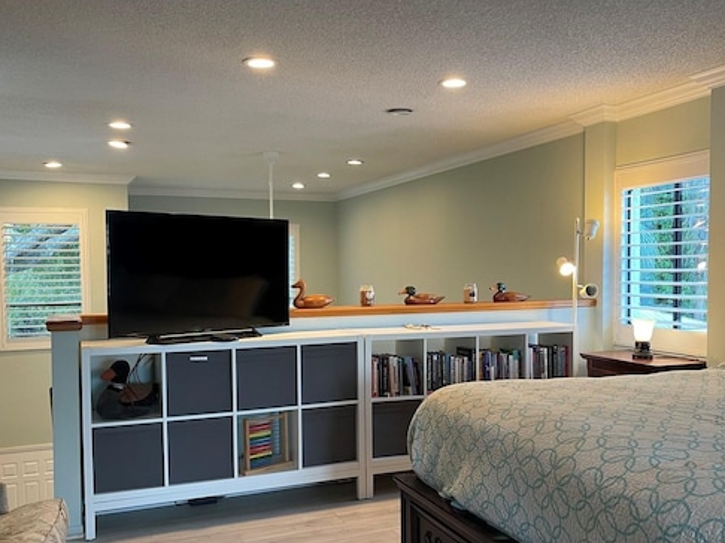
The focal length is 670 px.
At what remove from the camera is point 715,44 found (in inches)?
131

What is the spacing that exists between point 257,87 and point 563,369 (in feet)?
8.54

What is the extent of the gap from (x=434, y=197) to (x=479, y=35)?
3.82 meters

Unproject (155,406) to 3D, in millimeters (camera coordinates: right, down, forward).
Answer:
(-1090, 714, 3559)

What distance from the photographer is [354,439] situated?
392 cm

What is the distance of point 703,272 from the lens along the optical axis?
4039 mm

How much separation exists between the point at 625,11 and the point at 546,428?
185 centimetres

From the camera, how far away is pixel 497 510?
2.13 metres

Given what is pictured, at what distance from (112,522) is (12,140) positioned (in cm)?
336

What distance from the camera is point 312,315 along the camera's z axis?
164 inches

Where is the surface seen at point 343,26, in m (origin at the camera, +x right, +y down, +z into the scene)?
(-0.08, -1.08, 3.02)

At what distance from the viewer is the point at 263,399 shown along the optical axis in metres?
3.72

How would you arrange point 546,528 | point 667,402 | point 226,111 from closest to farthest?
point 546,528
point 667,402
point 226,111

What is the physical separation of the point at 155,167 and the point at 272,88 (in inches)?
134

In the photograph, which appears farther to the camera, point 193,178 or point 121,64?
point 193,178

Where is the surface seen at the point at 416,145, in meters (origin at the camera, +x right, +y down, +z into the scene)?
(0.47, -1.08, 5.82)

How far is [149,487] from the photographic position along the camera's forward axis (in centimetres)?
348

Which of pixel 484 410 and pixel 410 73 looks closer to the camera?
pixel 484 410

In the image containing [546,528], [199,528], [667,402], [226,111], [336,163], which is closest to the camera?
[546,528]

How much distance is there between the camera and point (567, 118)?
4.84 metres

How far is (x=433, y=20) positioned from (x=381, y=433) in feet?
7.61

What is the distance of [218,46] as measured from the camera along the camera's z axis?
10.7 ft

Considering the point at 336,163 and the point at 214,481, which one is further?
the point at 336,163
